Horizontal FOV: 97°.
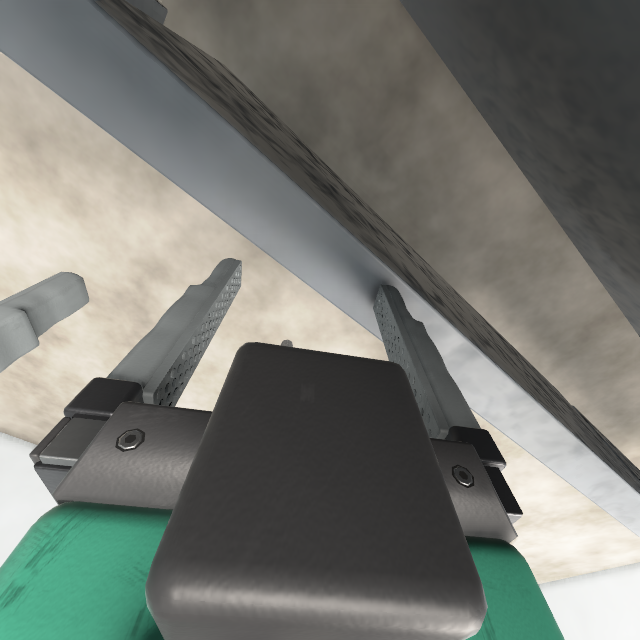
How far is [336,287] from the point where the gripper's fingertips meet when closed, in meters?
0.016

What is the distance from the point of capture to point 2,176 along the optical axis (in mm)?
565

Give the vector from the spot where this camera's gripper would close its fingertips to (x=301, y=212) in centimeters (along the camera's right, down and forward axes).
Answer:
(-0.4, -3.5, -2.2)

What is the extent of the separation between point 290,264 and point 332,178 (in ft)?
0.531

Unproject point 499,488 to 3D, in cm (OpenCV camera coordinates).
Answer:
(4.5, 4.2, 7.0)

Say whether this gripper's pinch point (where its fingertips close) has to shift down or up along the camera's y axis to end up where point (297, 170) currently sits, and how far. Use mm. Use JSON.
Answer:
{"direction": "up", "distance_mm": 68}

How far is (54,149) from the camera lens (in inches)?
21.11

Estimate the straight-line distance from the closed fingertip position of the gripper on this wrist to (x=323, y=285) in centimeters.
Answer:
0.8

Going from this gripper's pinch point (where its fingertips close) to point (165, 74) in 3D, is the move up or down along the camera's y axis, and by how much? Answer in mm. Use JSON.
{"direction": "up", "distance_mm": 81}

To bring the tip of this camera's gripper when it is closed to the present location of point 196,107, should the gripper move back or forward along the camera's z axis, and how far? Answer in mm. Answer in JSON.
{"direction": "back", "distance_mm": 45}

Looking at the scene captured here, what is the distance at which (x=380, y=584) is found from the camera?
0.083 ft

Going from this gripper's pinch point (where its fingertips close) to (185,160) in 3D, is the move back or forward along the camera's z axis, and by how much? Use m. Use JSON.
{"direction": "back", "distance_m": 0.033}

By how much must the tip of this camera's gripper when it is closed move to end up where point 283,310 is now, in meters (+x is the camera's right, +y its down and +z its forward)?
(-0.088, -0.004, 0.555)

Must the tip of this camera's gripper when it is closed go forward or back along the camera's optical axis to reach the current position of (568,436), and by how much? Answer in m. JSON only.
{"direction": "forward", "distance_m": 0.074}

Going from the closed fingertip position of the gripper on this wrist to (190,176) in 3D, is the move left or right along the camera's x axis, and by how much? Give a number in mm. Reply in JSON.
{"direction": "left", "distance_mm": 58}

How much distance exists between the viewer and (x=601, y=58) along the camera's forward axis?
0.722 ft

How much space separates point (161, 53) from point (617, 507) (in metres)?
0.543

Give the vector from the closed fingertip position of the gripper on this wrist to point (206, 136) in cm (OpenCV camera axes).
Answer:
(-4.6, -6.3, -3.9)

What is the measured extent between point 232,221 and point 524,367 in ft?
1.254

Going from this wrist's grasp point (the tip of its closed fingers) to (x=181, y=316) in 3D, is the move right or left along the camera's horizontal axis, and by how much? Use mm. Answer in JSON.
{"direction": "left", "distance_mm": 46}
